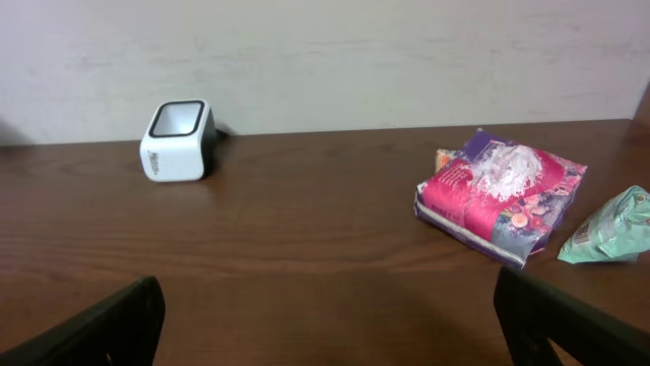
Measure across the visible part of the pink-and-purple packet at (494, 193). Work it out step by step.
Physical span ≈ 12.0 cm
Edges: (470, 245), (518, 144)
Apparent span = sqrt((518 - 470)^2 + (245 - 144)^2) = 112 px
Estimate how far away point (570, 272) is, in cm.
30.3
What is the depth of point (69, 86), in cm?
57.0
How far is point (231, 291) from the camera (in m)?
0.307
